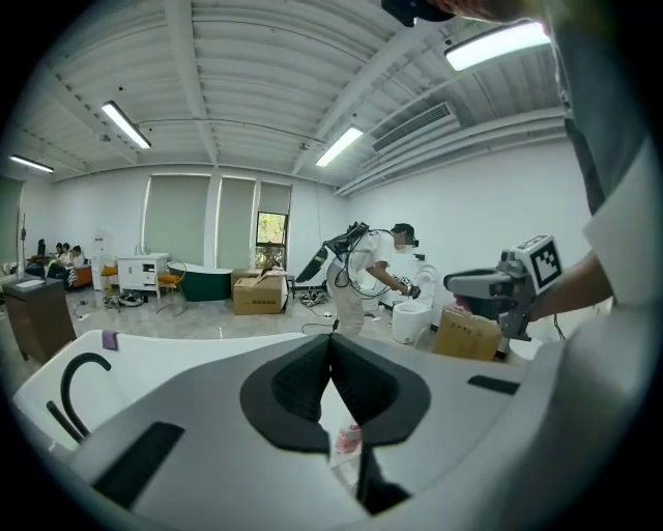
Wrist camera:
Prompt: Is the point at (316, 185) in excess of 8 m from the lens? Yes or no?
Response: no

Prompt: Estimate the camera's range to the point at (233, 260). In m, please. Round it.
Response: The picture puts the point at (233, 260) at a depth of 3.1 m.

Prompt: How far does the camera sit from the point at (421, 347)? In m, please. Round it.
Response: In this image, the depth of the point at (421, 347) is roughly 1.5 m.

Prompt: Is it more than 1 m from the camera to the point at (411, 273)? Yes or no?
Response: yes

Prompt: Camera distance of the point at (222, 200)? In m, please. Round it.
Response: The range from the camera to the point at (222, 200) is 2.8 m.

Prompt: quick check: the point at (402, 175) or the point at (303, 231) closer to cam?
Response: Depth-wise, of the point at (402, 175) and the point at (303, 231), the nearer is the point at (402, 175).

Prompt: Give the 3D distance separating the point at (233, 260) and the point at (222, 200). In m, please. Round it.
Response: In the real scene, the point at (233, 260) and the point at (222, 200) are separated by 1.3 m, point to point.

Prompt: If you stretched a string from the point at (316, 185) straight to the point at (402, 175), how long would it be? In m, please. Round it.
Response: From the point at (316, 185) to the point at (402, 175) it is 2.1 m.

